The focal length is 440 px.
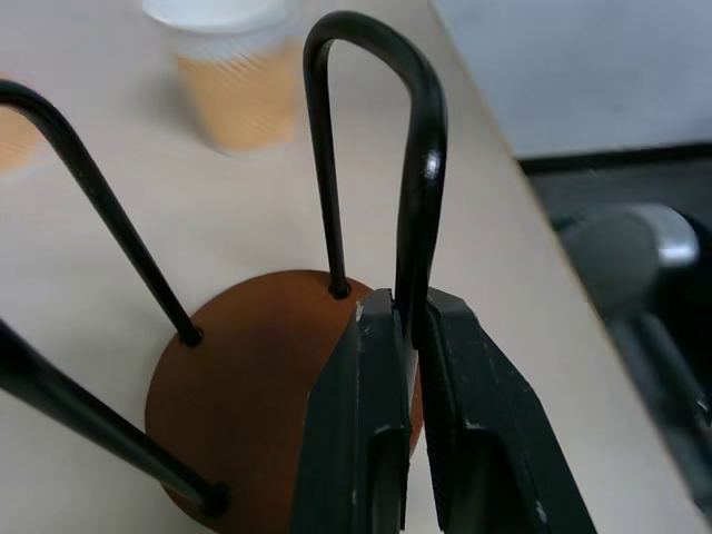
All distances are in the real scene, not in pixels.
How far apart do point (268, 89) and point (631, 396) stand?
23.4cm

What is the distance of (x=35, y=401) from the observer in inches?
2.84

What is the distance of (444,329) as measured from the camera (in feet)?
0.24

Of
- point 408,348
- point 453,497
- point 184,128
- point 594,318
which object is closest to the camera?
point 453,497

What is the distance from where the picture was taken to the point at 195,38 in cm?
20.5

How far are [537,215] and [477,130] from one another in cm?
7.4

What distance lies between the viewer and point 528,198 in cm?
25.5

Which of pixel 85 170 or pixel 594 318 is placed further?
pixel 594 318

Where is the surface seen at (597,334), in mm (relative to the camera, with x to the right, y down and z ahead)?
(116, 32, 209)

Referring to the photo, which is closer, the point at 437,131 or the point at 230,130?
the point at 437,131

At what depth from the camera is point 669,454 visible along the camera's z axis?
7.05 inches

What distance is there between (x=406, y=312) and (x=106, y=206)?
8.8 cm

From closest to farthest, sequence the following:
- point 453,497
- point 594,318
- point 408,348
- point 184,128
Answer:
point 453,497 < point 408,348 < point 594,318 < point 184,128

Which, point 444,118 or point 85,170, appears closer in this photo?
point 444,118

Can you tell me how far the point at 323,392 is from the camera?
6.7cm

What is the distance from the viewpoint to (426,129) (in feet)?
0.23

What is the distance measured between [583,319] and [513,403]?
0.17m

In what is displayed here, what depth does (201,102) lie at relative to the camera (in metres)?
0.24

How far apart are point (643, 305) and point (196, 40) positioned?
0.37 meters

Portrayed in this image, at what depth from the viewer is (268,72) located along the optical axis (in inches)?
9.02

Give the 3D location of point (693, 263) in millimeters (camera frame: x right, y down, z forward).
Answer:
(263, -4, 337)

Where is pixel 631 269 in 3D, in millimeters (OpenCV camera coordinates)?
(228, 1, 360)
